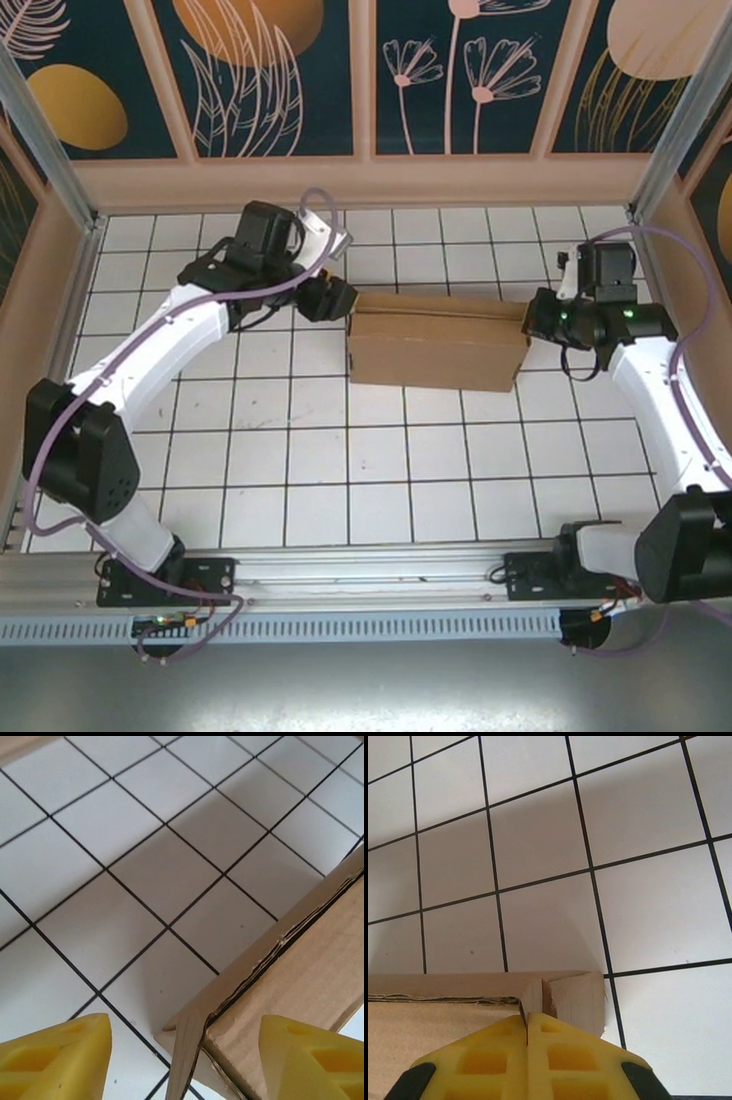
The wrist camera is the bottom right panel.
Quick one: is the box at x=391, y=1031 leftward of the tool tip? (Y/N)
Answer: Y
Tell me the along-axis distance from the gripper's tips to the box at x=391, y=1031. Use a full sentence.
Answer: The axial distance from the jaws to the box at x=391, y=1031 is 0.036 m.
